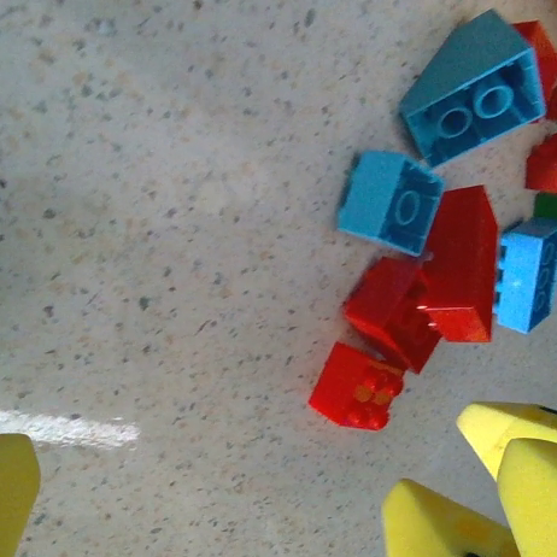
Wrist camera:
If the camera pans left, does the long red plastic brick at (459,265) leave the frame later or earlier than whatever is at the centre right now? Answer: Earlier.
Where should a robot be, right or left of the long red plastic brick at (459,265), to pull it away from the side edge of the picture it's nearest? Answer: Left.
